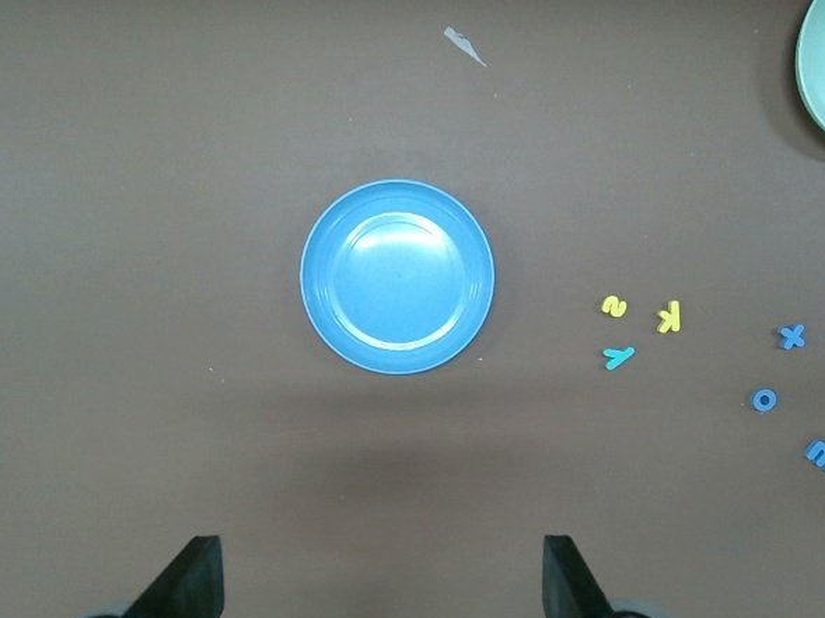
* **up/down move to align with the blue plate @ x=397, y=273 (tool frame):** up by 4 inches
* **the blue plate @ x=397, y=273 offset from the gripper tips along pointing direction:** 16 inches
